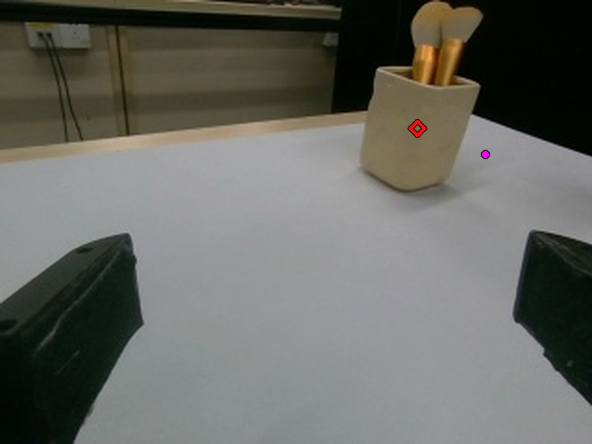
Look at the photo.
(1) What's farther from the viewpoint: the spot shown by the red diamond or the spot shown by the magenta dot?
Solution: the spot shown by the magenta dot
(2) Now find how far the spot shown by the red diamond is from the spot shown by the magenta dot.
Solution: 215 mm
